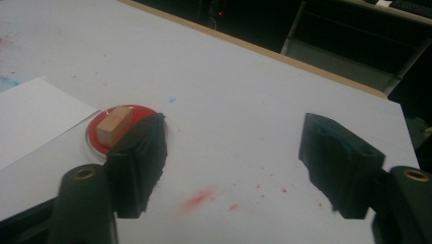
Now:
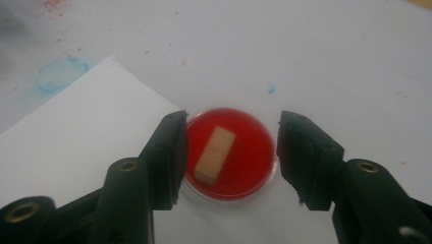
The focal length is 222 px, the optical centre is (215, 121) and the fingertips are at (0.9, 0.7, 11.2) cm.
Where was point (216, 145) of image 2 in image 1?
[116, 114]
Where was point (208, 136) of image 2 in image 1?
[111, 111]
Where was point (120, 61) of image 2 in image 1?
[50, 81]
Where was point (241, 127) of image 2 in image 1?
[141, 112]
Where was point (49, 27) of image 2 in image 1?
out of view
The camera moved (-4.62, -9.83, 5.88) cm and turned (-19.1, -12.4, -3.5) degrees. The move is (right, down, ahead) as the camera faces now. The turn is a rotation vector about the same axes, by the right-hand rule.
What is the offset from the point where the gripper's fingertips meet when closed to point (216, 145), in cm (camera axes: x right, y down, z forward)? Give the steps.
Match in image 1: (116, 114)
Lens distortion: small
Corrected for the turn = (116, 114) rotated by (19.1, 12.4, 3.5) degrees = (168, 35)
Parallax in y = 35 - 145 = -110 px
Pixels from centre = 35 - 121 = -86 px
Depth = (focal length × move down - pixels from centre × move ahead) / parallax = (222 × (-9.83) - (-86) × 5.88) / (-110) = (-2182.26 - (-505.68)) / (-110) = -1676.58 / (-110) = 15.2 cm
Right of the camera = (x - centre x) × depth / focal length = (216 - 215) × 15.2 / 222 = 0.1 cm
Down from the camera = (y - centre y) × depth / focal length = (145 - 121) × 15.2 / 222 = 1.6 cm
From the fingertips = (right, down, depth) - fingertips = (0.1, 1.6, 15.2) - (0.9, 0.7, 11.2) = (-0.8, 0.9, 4.0) cm
Between the fingers? no
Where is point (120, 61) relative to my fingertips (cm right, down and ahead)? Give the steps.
Match in image 1: (50, 81)
Lens distortion: small
Corrected for the turn = (50, 81) rotated by (19.1, 12.4, 3.5) degrees = (105, -2)
Parallax in y = -2 - 61 = -63 px
Pixels from centre = -2 - 121 = -123 px
Depth = (focal length × move down - pixels from centre × move ahead) / parallax = (222 × (-9.83) - (-123) × 5.88) / (-63) = (-2182.26 - (-723.24)) / (-63) = -1459.02 / (-63) = 23.2 cm
Right of the camera = (x - centre x) × depth / focal length = (120 - 215) × 23.2 / 222 = -9.9 cm
Down from the camera = (y - centre y) × depth / focal length = (61 - 121) × 23.2 / 222 = -6.3 cm
From the fingertips = (right, down, depth) - fingertips = (-9.9, -6.3, 23.2) - (0.9, 0.7, 11.2) = (-10.8, -7.0, 12.0) cm
Between the fingers? no
